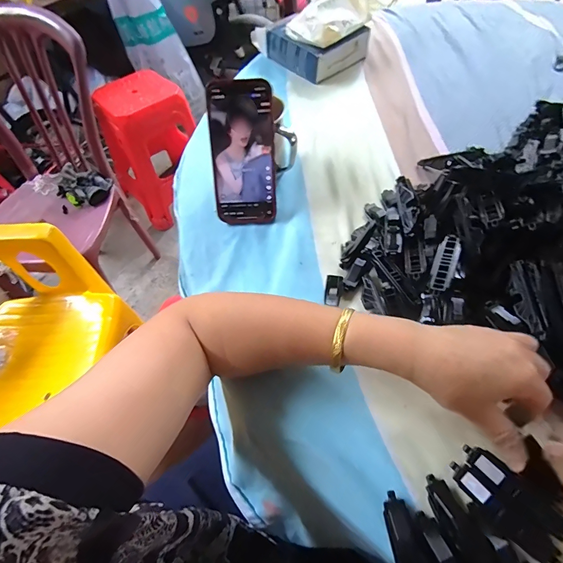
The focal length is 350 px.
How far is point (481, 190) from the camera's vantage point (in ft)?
1.249

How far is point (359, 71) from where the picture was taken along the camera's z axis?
2.174 ft

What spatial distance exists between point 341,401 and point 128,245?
5.169 feet

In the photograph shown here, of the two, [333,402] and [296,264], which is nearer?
[333,402]

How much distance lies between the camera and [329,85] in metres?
0.648

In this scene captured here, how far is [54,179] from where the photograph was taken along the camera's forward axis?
1.188 meters

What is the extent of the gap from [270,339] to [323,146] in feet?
1.173

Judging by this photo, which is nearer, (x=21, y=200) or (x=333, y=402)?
(x=333, y=402)

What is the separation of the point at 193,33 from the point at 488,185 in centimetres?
222.1

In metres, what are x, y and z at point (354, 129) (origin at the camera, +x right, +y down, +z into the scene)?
(0.116, -0.240, 0.554)

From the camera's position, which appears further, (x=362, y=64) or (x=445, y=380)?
(x=362, y=64)

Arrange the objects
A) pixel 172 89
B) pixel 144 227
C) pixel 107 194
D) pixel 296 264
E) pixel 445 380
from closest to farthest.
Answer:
1. pixel 445 380
2. pixel 296 264
3. pixel 107 194
4. pixel 172 89
5. pixel 144 227

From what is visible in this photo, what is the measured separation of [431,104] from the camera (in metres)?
0.597

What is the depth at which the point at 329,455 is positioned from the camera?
0.290 meters

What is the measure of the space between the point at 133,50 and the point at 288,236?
2.004 meters

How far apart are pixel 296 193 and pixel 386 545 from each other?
387 mm

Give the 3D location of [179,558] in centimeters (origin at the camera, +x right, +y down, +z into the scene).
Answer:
(-8.3, 22.6, 28.5)

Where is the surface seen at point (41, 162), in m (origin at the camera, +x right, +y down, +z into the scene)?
(-1.031, -0.510, 1.494)

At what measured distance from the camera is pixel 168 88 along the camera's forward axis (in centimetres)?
141.8

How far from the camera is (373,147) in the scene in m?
0.524

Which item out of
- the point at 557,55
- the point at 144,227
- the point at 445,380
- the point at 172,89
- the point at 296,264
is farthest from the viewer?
the point at 144,227

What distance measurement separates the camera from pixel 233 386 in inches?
13.77

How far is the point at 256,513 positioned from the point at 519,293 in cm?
35.8
